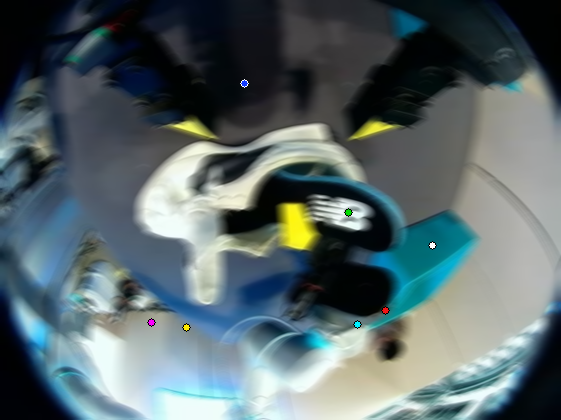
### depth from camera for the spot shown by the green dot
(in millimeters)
The spot shown by the green dot sits about 126 millimeters away.

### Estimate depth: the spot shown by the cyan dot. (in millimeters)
The camera is 160 millimeters from the spot shown by the cyan dot.

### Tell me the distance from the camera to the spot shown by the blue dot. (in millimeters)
Depth: 180 millimeters.

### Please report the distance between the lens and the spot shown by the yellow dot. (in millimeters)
1699 millimeters from the camera.

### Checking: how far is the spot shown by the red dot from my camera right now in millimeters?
145 millimeters from the camera.

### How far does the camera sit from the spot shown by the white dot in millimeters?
About 327 millimeters.

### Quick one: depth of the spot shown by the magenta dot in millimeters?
It's about 1679 millimeters away.

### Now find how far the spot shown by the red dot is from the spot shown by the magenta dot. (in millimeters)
It comes to 2871 millimeters.

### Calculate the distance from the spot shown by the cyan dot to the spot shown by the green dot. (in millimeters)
My estimate is 134 millimeters.

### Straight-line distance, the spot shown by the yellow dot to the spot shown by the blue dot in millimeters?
roughly 2525 millimeters

